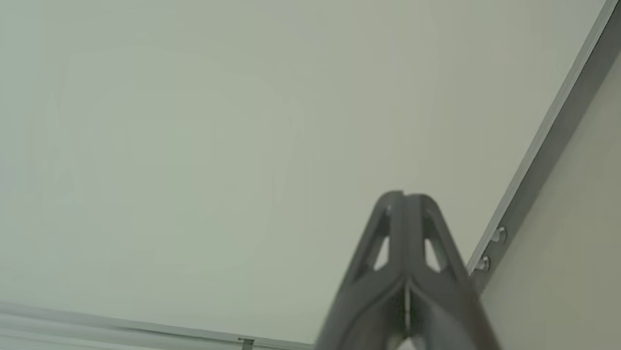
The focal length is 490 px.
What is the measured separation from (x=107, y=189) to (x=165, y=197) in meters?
0.096

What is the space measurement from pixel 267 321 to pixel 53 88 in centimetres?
60.7

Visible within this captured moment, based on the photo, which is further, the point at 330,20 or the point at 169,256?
the point at 169,256

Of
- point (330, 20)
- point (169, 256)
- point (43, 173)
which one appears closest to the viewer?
point (330, 20)

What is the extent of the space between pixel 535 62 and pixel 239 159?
0.518m

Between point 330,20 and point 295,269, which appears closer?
point 330,20

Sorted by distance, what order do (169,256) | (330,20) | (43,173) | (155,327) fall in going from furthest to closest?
(155,327) > (169,256) > (43,173) > (330,20)

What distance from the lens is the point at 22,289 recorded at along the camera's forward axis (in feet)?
3.454

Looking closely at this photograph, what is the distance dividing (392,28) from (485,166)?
308 mm

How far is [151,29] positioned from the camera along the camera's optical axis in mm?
757

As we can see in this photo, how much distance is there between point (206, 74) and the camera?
31.14 inches

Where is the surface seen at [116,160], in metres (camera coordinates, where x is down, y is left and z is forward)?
(-0.023, 0.319, 0.880)

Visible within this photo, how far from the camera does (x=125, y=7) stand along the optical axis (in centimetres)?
74.1

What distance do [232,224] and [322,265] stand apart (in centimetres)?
19.4

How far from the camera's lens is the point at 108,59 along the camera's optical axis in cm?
78.5

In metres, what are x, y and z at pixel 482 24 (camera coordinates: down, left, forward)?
(-0.229, -0.261, 0.717)

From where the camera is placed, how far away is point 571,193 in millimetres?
793

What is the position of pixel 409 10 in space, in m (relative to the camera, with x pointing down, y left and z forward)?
(-0.245, -0.147, 0.716)

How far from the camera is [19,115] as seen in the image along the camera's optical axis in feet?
2.748

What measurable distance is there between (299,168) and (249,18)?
0.878 ft

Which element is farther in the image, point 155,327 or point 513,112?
point 155,327

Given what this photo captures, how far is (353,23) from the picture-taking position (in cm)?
73.3

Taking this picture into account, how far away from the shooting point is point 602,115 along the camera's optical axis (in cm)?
74.7
